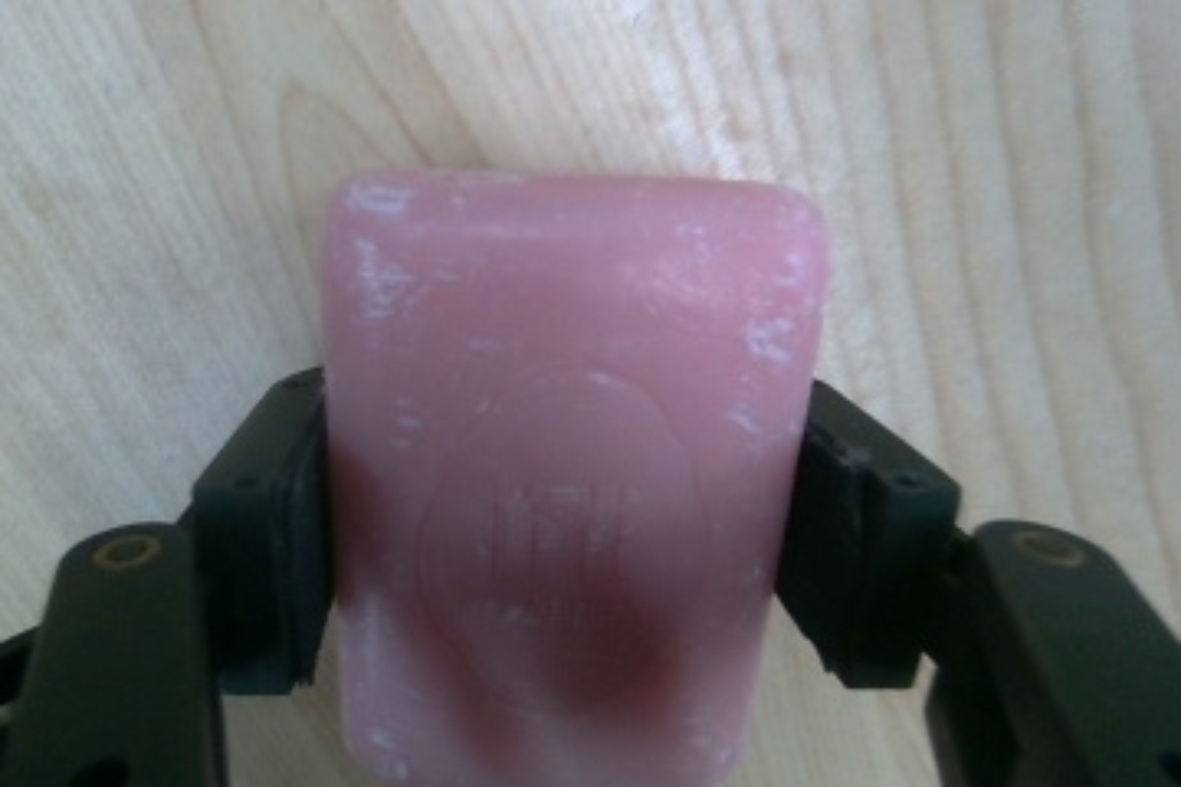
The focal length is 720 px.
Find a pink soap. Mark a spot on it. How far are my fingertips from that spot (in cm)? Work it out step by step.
Where the fingertips would meet: pixel (560, 434), depth ≈ 11.2 cm
Pink soap: pixel (575, 316), depth ≈ 6.6 cm
Ahead = object depth − fingertip depth = 6.6 − 11.2 = -4.6 cm
Right of the fingertips ≈ -0.2 cm
Down from the fingertips ≈ -1.4 cm
Total distance = √(ahead² + right² + down²) = √((-4.6)² + (-0.2)² + (-1.4)²) = 4.8 cm
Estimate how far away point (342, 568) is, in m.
0.080
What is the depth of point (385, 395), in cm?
7.0
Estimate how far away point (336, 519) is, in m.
0.079
